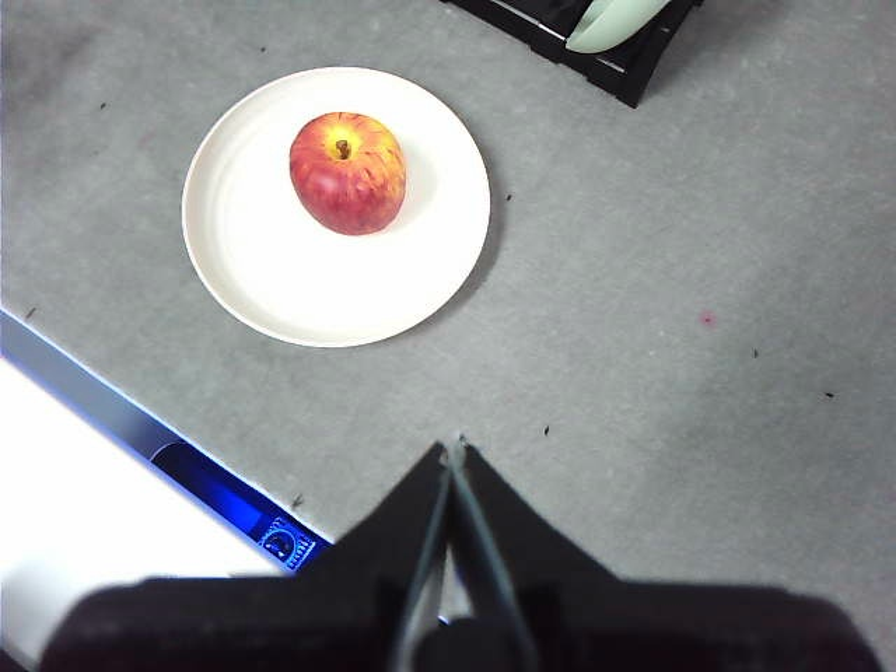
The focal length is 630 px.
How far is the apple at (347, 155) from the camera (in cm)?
37.2
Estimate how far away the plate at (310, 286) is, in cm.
41.5
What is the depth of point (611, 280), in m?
0.433
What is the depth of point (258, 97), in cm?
43.2
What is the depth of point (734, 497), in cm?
39.9
